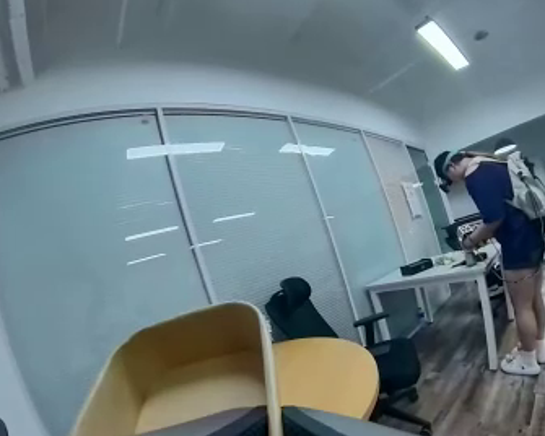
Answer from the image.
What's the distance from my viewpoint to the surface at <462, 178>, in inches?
About 54 in from the camera.

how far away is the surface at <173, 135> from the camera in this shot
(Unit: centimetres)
The depth is 152 cm.

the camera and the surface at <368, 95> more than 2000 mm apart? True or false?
true

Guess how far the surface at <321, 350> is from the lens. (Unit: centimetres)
About 85 cm.

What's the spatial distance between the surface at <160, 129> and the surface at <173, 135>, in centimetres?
Just about 9 cm.

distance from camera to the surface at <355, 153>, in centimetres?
It's about 251 cm away.

